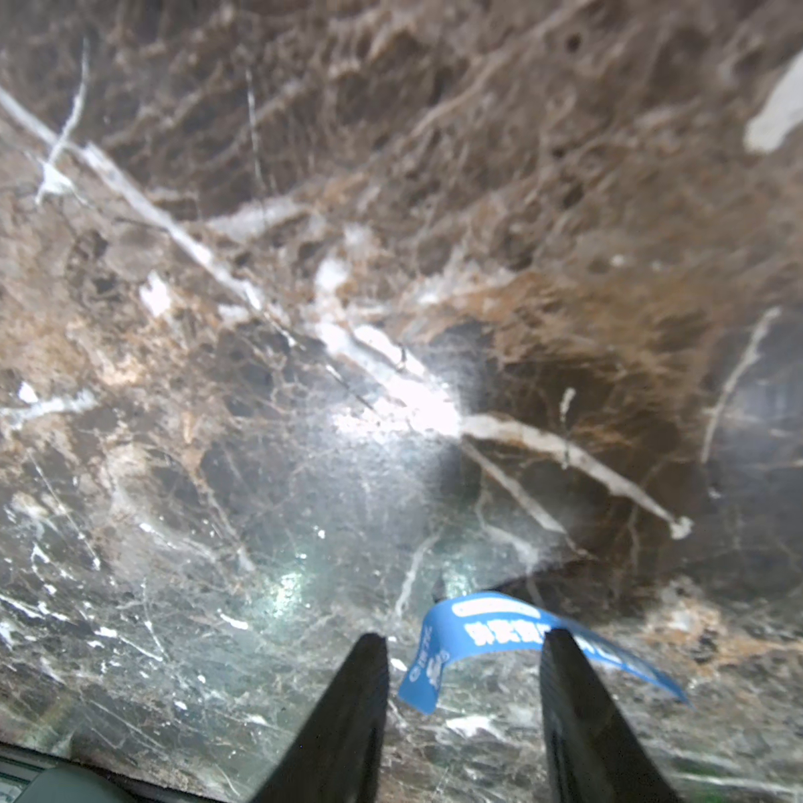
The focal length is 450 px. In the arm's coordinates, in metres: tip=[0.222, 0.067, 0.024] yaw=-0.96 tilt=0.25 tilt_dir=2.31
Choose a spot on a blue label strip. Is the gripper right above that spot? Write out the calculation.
Blue label strip: pixel (481, 623)
Spot straight below the gripper: (483, 586)
Error right in the image ≈ -0.001 m
Error up in the image ≈ -0.013 m
Image right, in the arm's axes = (cos(yaw), sin(yaw)) = (cos(-0.96), sin(-0.96)) = (0.574, -0.819)
Image up, in the arm's axes = (-sin(yaw), cos(yaw)) = (0.819, 0.574)
Move = error right × image right + error up × image up = -0.001 × (0.574, -0.819) + (-0.013) × (0.819, 0.574) = (-0.011, -0.007) m
Goal = tip + move = (0.222, 0.067) + (-0.011, -0.007) = (0.211, 0.060) m
Distance to move = √((-0.011)² + (-0.007)²) = 0.013 m
Lined up (within 0.02 m)? 0.013 < 0.02, so yes
